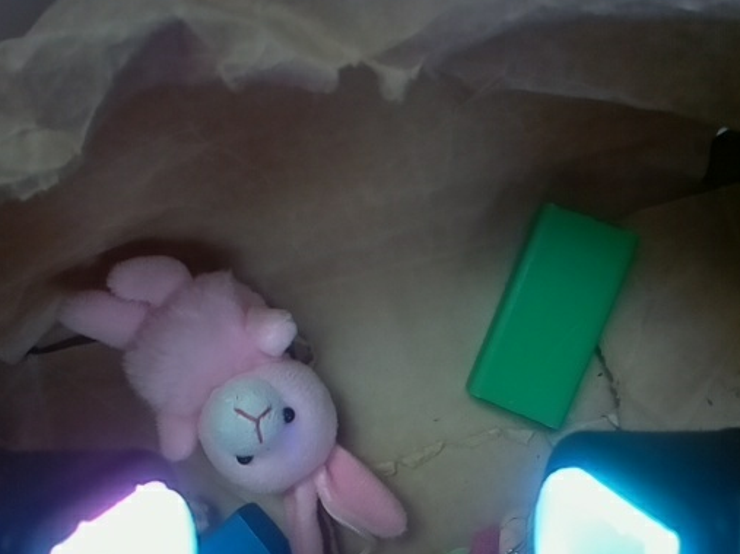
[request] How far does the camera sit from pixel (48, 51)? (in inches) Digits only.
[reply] 2.0
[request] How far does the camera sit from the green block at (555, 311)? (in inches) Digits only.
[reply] 5.4
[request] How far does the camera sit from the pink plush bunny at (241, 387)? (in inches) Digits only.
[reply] 4.5
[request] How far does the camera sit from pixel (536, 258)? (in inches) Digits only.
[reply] 5.4
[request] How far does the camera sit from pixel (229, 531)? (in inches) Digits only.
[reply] 5.0
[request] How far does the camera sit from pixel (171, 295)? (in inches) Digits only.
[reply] 4.8
